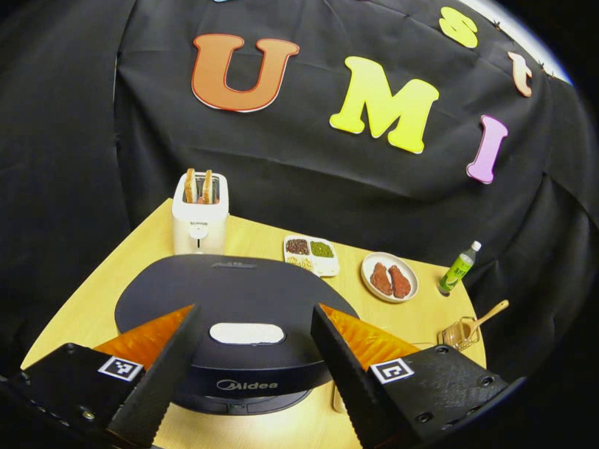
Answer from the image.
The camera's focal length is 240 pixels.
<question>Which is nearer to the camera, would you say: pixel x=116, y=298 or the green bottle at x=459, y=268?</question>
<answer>Pixel x=116, y=298.</answer>
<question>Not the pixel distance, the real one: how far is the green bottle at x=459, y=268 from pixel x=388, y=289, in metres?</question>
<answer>0.250 metres.</answer>
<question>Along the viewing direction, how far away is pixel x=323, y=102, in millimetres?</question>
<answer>604 millimetres.</answer>
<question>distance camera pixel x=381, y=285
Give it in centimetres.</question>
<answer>55.9 centimetres.</answer>
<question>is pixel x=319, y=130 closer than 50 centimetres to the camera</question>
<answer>No.</answer>
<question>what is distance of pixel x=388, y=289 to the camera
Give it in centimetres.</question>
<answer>55.2 centimetres.</answer>
